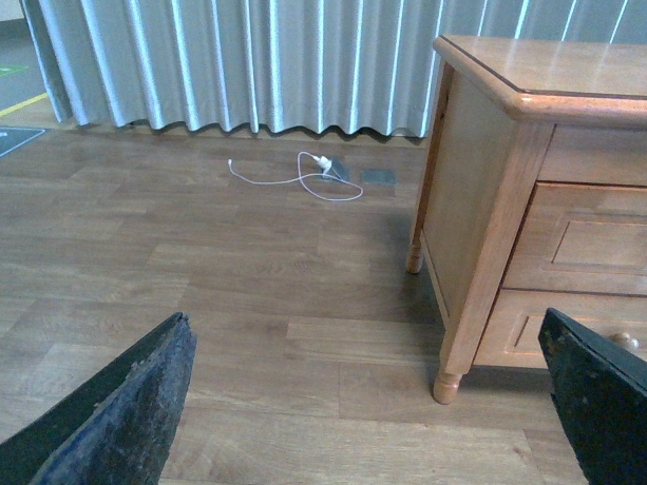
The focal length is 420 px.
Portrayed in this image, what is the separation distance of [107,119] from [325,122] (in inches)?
34.85

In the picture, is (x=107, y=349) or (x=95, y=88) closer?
(x=107, y=349)

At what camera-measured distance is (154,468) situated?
0.268 ft

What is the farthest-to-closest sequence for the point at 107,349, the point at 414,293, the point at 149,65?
the point at 149,65, the point at 414,293, the point at 107,349

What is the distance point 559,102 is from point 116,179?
4.196 feet

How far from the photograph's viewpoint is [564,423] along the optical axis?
90 millimetres

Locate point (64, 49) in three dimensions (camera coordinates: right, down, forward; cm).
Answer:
(-93.4, -70.0, 150.6)

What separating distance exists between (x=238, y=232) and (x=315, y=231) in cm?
20.3

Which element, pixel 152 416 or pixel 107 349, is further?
pixel 107 349

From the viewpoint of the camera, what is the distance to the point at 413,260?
0.973 m

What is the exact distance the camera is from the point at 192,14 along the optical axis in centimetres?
145.6

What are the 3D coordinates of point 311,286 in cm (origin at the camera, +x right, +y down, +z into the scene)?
(-2.6, 9.8, 94.4)

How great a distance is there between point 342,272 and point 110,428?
92.6 cm

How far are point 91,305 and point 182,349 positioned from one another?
2.970 ft

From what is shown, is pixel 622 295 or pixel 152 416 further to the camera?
pixel 622 295

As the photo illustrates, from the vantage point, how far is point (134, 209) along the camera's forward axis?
46.28 inches

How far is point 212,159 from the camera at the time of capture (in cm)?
148.0

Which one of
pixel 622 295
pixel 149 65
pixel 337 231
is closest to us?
pixel 622 295

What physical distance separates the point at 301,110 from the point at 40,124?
1059mm

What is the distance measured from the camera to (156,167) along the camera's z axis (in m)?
1.409

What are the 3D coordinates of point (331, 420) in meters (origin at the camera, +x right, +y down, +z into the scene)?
(0.013, 0.283, 0.666)

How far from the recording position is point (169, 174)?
136.8 centimetres

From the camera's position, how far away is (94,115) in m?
1.674
